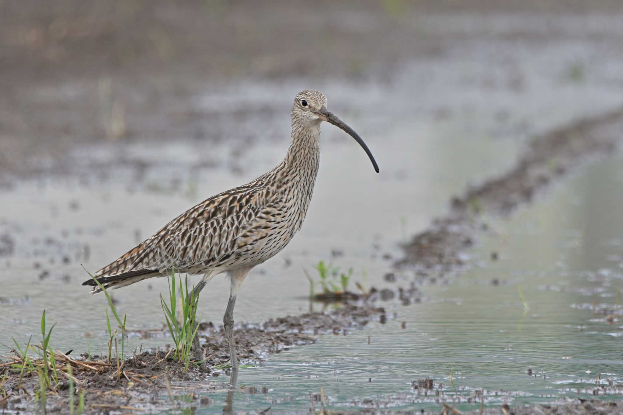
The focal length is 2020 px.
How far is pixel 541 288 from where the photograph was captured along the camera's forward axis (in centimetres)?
1669

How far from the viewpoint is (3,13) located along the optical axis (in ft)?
139

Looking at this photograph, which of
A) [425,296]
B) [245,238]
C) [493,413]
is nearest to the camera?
[493,413]

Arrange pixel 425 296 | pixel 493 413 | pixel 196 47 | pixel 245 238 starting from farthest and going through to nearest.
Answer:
pixel 196 47
pixel 425 296
pixel 245 238
pixel 493 413

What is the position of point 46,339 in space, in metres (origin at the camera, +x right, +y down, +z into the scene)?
(-1.42, 0.71, 10.82)

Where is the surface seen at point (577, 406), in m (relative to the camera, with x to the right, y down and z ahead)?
(1.41, 1.06, 10.71)

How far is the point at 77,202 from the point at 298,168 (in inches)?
407

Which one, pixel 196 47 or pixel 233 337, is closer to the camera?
pixel 233 337

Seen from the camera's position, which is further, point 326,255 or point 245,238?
point 326,255

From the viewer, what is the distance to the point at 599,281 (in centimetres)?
1705

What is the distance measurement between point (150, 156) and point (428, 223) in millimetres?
8086

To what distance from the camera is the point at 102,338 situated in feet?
46.5

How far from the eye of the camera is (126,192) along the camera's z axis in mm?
24297

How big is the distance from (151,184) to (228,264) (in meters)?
12.1

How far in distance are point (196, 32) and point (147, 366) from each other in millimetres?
34516

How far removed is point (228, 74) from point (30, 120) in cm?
1010

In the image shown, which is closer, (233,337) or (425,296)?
(233,337)

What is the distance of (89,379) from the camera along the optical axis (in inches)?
460

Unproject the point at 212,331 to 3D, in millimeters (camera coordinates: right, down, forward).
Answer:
(-712, 895, 14562)

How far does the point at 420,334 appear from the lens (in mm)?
14211

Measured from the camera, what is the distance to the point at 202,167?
26891 millimetres

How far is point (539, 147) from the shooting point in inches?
1143

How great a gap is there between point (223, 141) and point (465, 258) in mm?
12600
